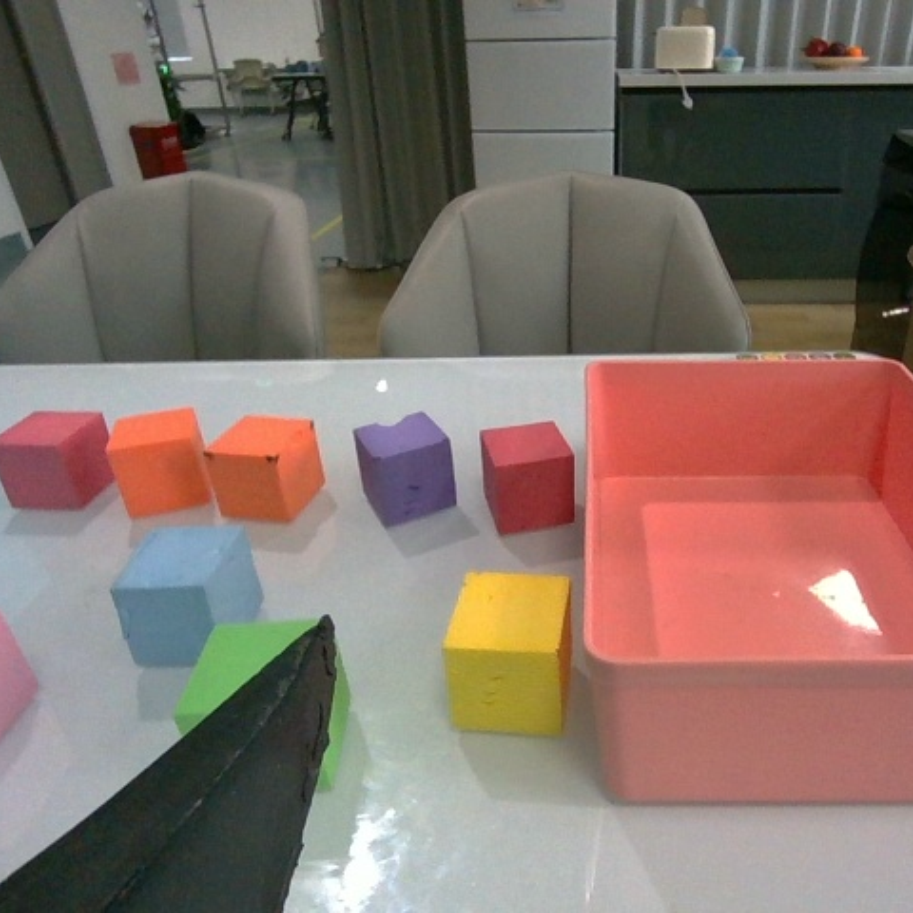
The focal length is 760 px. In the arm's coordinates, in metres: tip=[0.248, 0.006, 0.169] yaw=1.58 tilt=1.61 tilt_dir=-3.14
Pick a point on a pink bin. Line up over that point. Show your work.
Pink bin: pixel (843, 733)
Spot straight below the gripper: below the image
Error right in the image ≈ 0.115 m
Error up in the image ≈ 0.165 m
Image right, in the arm's axes = (cos(yaw), sin(yaw)) = (cos(1.58), sin(1.58)) = (-0.009, 1.000)
Image up, in the arm's axes = (-sin(yaw), cos(yaw)) = (-1.000, -0.009)
Move = error right · image right + error up · image up = 0.115 · (-0.009, 1.000) + 0.165 · (-1.000, -0.009) = (-0.166, 0.114) m
New position = tip + move = (0.248, 0.006) + (-0.166, 0.114) = (0.082, 0.120) m
Distance to move = √((-0.166)² + 0.114²) = 0.201 m
Lined up already (within 0.02 m)? 0.201 ≥ 0.02, so no
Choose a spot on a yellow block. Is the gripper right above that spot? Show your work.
Yellow block: pixel (508, 651)
Spot straight below the gripper: below the image
Error right in the image ≈ -0.038 m
Error up in the image ≈ 0.213 m
Image right, in the arm's axes = (cos(yaw), sin(yaw)) = (cos(1.58), sin(1.58)) = (-0.009, 1.000)
Image up, in the arm's axes = (-sin(yaw), cos(yaw)) = (-1.000, -0.009)
Move = error right · image right + error up · image up = -0.038 · (-0.009, 1.000) + 0.213 · (-1.000, -0.009) = (-0.213, -0.040) m
New position = tip + move = (0.248, 0.006) + (-0.213, -0.040) = (0.035, -0.034) m
Distance to move = √((-0.213)² + (-0.040)²) = 0.217 m
Lined up (within 0.02 m)? 0.217 ≥ 0.02, so no
